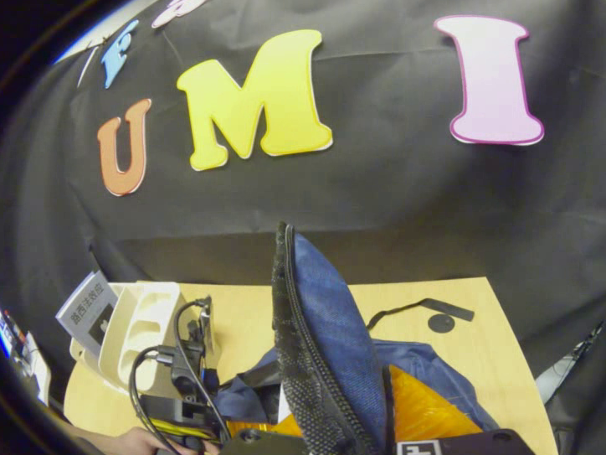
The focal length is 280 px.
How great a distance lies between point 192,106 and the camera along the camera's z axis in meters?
0.554

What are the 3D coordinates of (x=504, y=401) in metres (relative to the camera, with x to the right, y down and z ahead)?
(0.301, 0.305, 0.260)

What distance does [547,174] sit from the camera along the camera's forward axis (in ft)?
1.282

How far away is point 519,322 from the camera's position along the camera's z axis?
552 millimetres

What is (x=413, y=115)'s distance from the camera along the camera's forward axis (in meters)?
0.438

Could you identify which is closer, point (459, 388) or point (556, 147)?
point (459, 388)

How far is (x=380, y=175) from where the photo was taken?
507 mm

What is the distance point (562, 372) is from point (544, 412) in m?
0.922

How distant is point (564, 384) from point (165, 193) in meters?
1.484

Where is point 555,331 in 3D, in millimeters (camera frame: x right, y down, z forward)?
(747, 332, 513)

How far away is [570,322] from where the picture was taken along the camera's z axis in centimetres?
47.9

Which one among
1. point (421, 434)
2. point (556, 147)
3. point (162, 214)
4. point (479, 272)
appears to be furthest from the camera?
point (162, 214)

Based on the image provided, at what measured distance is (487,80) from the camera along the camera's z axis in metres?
0.353

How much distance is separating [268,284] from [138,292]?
0.357 metres

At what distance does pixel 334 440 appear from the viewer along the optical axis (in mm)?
53

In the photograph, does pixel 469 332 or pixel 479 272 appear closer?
pixel 469 332

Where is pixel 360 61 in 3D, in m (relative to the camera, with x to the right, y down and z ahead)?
(0.076, -0.355, 0.422)

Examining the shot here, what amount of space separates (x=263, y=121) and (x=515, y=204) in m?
0.552

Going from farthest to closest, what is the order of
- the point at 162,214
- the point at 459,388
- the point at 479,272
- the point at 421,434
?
the point at 162,214, the point at 479,272, the point at 459,388, the point at 421,434

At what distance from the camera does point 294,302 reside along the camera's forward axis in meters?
0.099

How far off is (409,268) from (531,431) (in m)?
0.475

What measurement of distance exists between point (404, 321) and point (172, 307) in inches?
17.75

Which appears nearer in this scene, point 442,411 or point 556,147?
point 442,411
